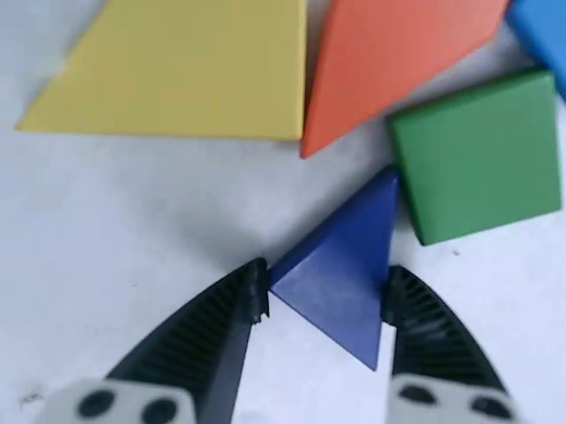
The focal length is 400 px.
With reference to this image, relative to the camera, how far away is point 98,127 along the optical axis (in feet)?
0.34

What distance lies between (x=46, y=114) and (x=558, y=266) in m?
0.17

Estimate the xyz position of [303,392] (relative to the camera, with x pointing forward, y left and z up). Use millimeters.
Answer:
(163, -10, -76)

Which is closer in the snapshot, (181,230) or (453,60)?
(453,60)

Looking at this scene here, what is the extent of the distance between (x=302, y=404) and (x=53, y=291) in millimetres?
105

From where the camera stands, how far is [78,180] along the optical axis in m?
0.12

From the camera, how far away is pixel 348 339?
5.43 inches

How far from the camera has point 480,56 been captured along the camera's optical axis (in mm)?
107

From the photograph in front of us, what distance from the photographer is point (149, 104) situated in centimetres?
10.1

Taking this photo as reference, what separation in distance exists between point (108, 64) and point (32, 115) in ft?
0.08

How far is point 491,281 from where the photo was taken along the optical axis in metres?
0.14

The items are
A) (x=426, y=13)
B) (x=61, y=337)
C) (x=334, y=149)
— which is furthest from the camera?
(x=61, y=337)

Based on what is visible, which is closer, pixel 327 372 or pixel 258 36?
pixel 258 36

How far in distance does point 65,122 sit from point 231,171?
0.04 metres

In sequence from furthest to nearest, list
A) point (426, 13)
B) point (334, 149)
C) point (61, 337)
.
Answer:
point (61, 337)
point (334, 149)
point (426, 13)

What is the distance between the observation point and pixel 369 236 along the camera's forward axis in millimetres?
122

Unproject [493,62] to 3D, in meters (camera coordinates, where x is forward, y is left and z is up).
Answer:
(0.108, -0.058, 0.039)

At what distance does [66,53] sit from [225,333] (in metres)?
0.08

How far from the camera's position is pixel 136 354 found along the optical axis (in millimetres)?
87

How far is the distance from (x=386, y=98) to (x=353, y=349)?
0.09 m

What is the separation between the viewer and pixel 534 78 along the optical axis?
101mm

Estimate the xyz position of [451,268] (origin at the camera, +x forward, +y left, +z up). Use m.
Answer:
(0.139, -0.060, -0.022)

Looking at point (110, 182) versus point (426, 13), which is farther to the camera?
point (110, 182)
